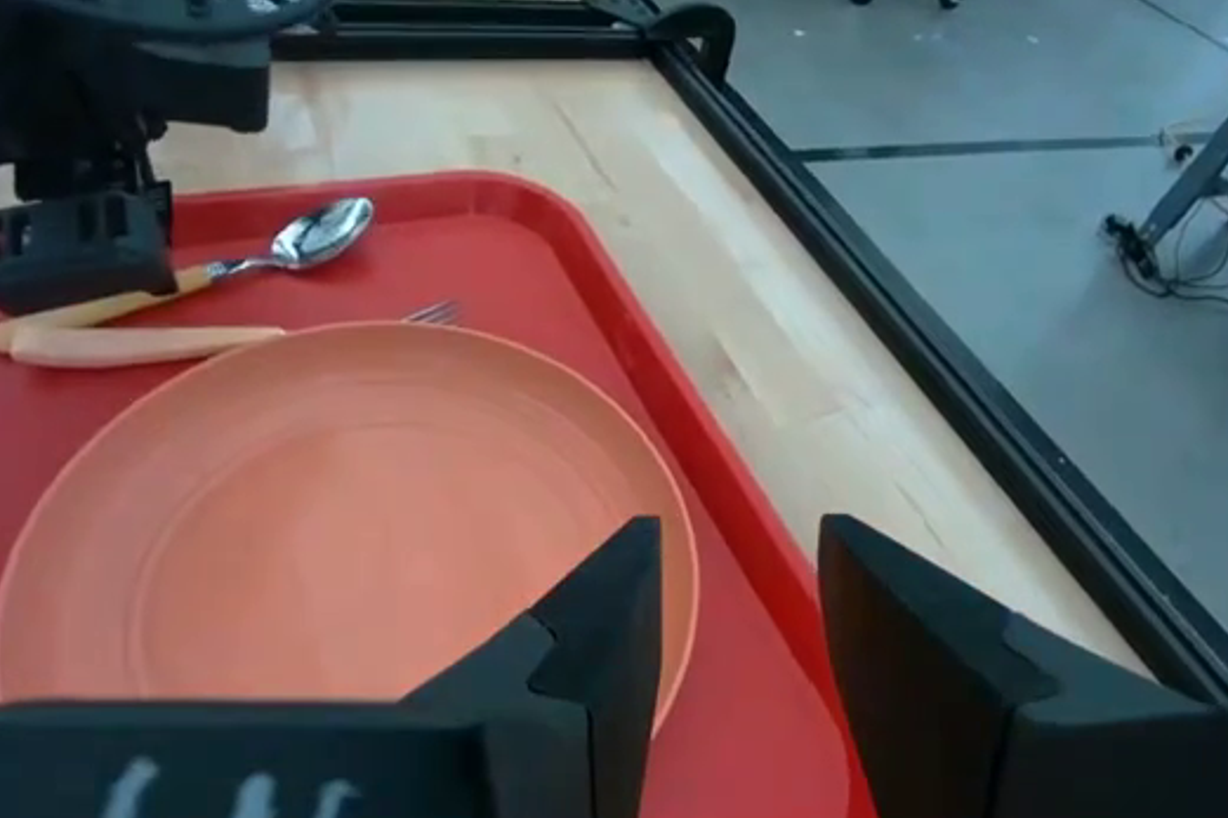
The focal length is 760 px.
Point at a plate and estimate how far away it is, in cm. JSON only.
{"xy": [326, 508], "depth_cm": 32.2}
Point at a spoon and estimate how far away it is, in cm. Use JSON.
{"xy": [317, 236], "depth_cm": 42.0}
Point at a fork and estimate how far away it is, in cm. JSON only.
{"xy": [43, 347], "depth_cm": 33.7}
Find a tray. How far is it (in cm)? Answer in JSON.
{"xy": [479, 241], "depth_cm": 46.7}
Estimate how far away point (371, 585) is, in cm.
30.7
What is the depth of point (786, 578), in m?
0.340
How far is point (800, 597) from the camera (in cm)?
33.4
